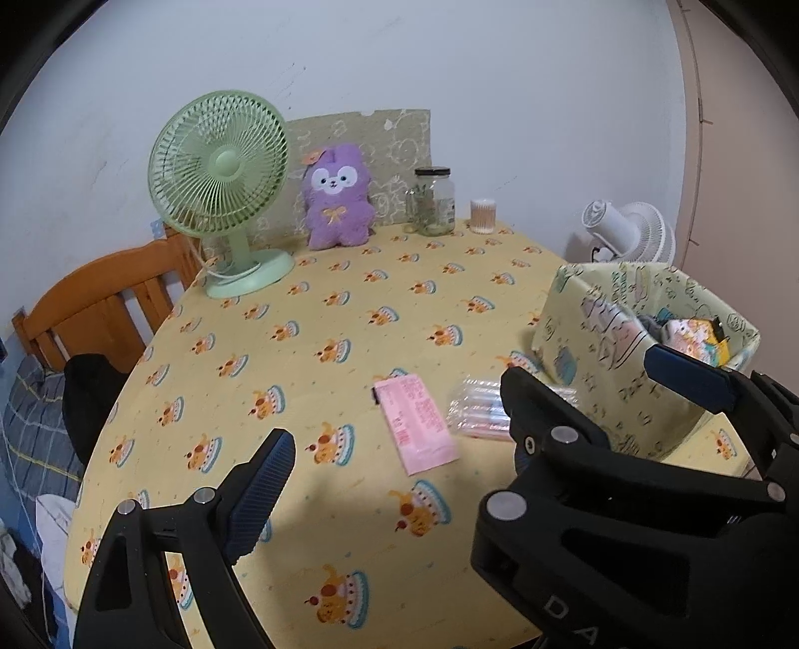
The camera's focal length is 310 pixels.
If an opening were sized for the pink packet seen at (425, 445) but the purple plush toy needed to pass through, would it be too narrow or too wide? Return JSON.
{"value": "too narrow"}

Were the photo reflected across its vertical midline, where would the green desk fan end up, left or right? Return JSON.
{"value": "right"}

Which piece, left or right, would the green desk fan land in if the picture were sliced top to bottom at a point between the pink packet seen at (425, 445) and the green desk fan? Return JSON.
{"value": "left"}

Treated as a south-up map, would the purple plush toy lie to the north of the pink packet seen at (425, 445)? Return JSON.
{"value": "no"}

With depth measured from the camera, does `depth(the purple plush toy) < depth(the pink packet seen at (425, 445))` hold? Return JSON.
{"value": "no"}

